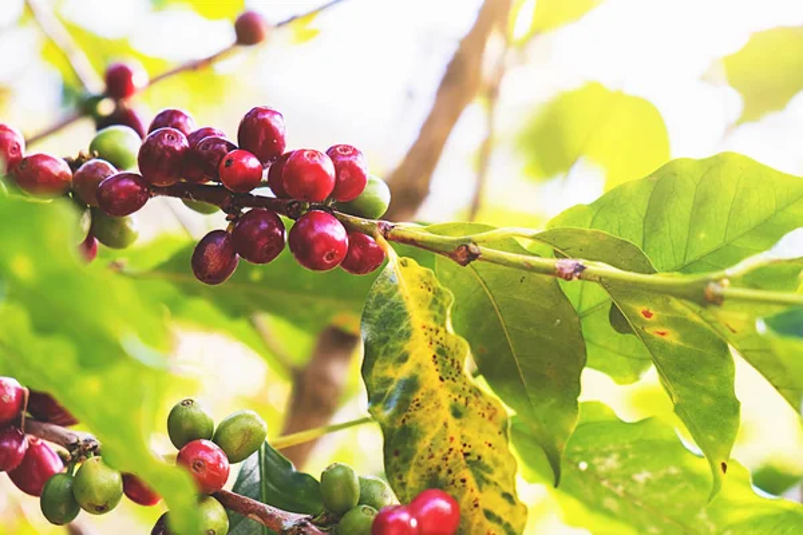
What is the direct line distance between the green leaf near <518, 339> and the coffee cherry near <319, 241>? 66 millimeters
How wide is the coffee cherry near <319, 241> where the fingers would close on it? 14 millimeters
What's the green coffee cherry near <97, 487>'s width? 13 millimeters
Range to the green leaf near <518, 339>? 353 millimeters
